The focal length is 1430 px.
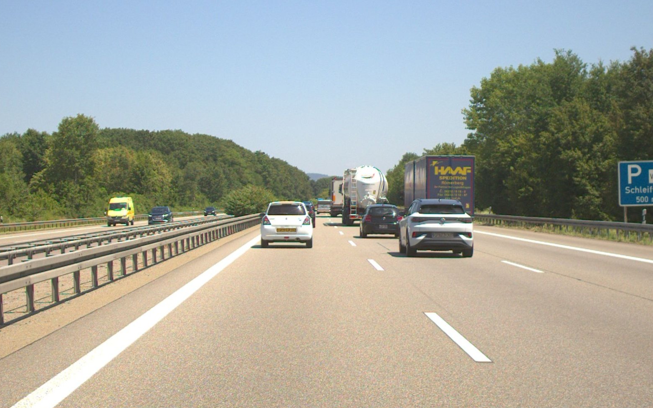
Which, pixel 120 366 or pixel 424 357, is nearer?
pixel 120 366

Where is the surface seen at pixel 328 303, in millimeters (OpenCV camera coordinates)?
(35, 1465, 21057)

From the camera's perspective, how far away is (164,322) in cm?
1806

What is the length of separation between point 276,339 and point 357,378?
3.52 metres

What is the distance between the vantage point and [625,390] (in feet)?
38.4

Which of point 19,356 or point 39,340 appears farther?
point 39,340

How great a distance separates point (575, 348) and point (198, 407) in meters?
5.76

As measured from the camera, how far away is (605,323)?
18373 millimetres

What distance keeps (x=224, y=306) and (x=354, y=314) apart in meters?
2.15

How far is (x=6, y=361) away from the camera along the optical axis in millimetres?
13559

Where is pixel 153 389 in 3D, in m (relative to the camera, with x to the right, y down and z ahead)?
(-1.41, 1.50, 11.63)

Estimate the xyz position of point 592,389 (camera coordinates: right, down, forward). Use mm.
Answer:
(2199, 1521, 11840)

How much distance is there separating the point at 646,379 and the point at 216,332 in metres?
5.70

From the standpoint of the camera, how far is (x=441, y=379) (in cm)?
1230

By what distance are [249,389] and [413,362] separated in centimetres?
252

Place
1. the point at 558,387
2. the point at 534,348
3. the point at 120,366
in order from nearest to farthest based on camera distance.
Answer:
the point at 558,387 < the point at 120,366 < the point at 534,348

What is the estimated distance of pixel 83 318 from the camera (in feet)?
60.2

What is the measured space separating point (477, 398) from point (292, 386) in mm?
1554

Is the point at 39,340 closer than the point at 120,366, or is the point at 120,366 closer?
the point at 120,366

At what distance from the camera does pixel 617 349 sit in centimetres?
1504

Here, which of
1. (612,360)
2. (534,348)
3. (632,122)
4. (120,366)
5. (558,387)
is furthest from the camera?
(632,122)

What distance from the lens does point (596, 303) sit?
22.0 meters

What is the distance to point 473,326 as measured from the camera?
17639mm
